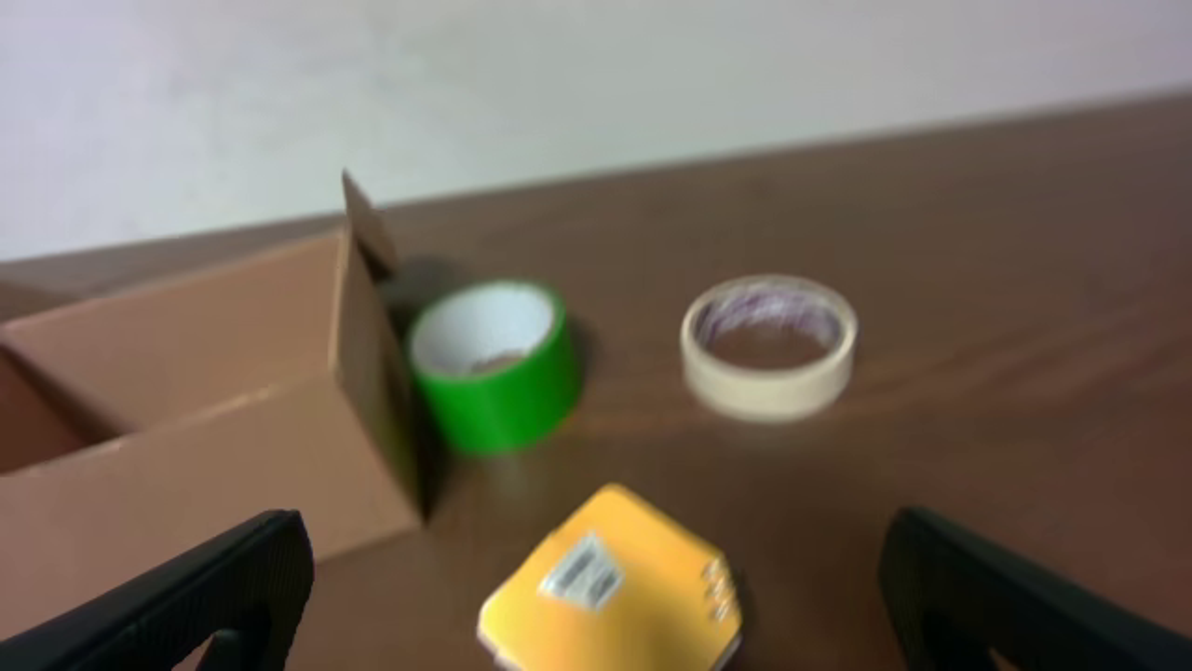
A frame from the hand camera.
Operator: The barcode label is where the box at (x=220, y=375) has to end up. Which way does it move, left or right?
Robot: Right
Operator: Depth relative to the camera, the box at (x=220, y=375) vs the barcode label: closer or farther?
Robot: Farther
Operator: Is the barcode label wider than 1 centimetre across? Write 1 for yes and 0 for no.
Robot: 1
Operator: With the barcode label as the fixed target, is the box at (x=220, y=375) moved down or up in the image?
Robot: Down
